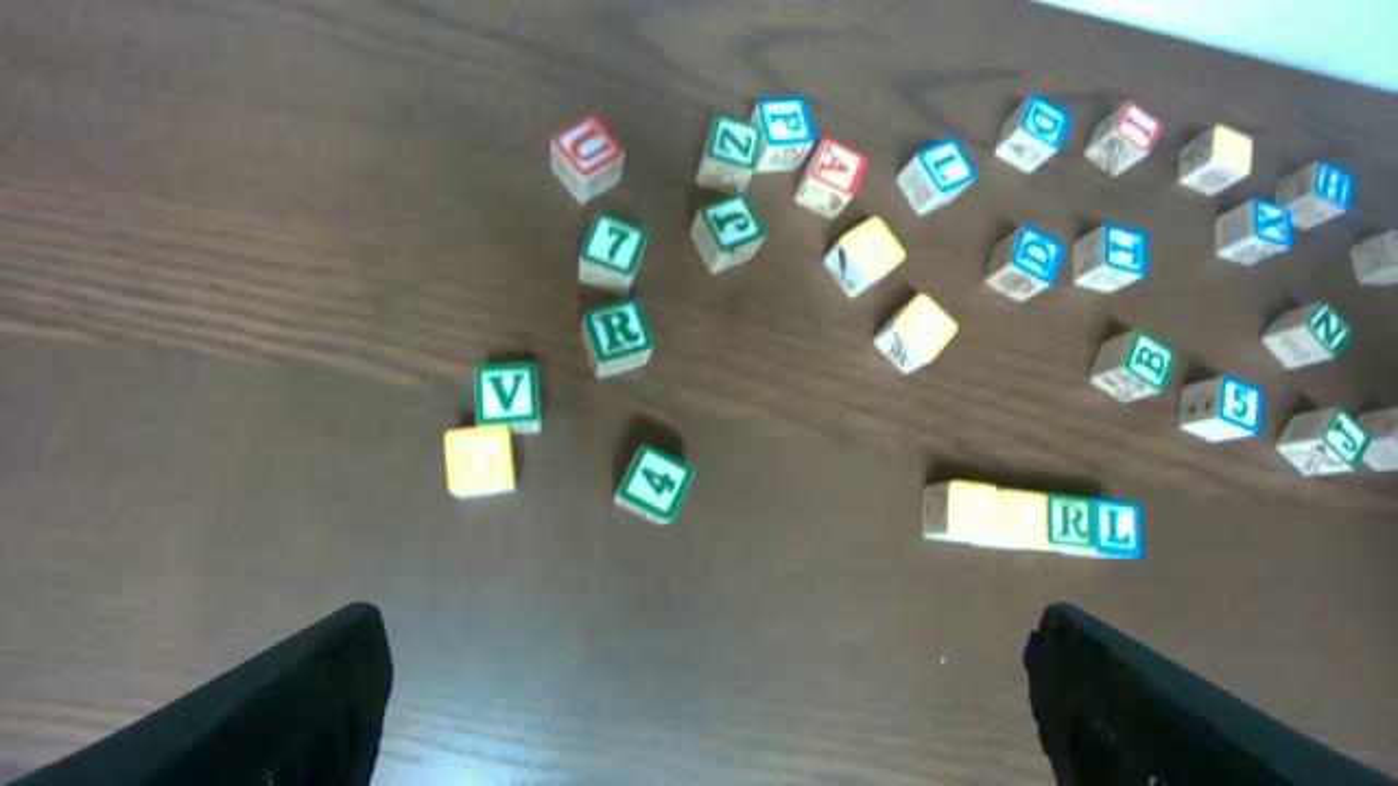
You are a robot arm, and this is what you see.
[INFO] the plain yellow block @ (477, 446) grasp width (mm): 31
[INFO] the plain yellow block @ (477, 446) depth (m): 0.342
